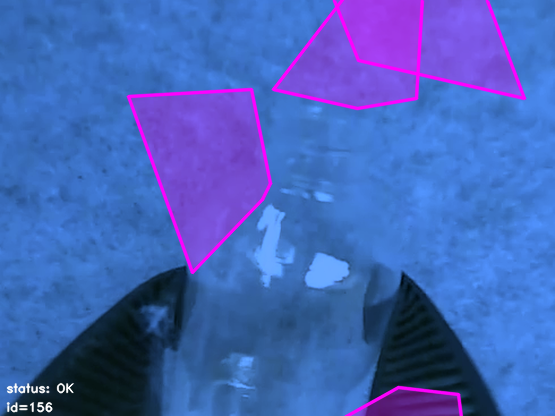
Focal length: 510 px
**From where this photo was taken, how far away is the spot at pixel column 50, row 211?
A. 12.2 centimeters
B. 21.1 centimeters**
A

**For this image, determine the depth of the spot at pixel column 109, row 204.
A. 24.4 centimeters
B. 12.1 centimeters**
B

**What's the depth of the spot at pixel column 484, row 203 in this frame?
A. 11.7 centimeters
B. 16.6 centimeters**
A

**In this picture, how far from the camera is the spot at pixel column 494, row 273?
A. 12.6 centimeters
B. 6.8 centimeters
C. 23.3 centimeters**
A

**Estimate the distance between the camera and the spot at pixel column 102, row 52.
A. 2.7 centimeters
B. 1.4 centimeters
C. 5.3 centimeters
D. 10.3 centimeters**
D

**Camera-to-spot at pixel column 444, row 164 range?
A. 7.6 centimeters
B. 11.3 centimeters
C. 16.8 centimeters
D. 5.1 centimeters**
B

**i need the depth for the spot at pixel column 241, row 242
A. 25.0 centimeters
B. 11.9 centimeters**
B

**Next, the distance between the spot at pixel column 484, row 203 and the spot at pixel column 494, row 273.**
2.0 centimeters

